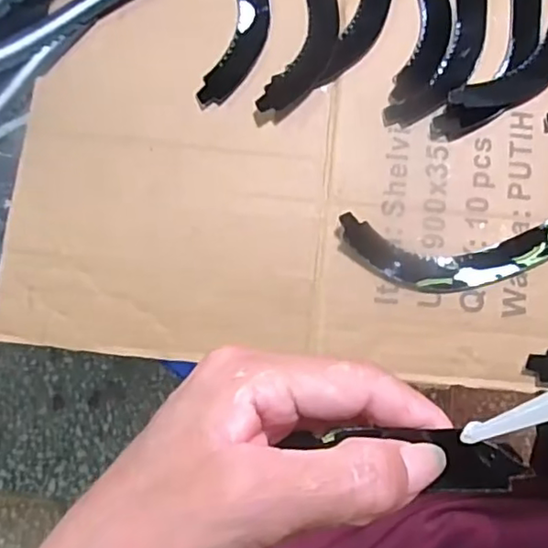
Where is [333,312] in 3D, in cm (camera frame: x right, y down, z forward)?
(3.2, 2.0, 32.5)

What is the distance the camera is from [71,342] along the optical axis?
1.090ft

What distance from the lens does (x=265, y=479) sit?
151 millimetres

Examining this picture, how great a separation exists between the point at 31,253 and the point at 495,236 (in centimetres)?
25.2

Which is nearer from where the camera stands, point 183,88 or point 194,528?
point 194,528

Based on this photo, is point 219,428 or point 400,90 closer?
point 219,428

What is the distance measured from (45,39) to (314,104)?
160mm

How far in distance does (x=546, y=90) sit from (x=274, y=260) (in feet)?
0.61

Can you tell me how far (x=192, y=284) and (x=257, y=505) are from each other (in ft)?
0.65

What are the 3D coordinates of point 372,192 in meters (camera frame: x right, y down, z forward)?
(0.055, -0.045, 0.335)

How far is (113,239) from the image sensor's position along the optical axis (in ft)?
1.14

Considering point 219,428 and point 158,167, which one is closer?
point 219,428

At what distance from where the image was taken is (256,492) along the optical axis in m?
0.15

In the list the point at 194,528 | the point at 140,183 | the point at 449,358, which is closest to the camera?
the point at 194,528

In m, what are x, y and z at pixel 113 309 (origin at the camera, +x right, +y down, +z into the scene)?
(-0.085, 0.019, 0.337)

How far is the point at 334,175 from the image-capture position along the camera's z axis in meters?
0.34

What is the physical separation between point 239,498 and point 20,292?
233mm

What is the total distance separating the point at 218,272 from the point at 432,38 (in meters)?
0.18

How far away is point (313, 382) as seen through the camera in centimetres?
17.9

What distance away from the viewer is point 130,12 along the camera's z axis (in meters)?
0.37

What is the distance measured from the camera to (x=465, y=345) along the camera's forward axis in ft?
1.04

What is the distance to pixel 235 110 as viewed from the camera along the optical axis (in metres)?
0.35

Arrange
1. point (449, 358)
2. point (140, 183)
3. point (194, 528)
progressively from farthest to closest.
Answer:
point (140, 183)
point (449, 358)
point (194, 528)
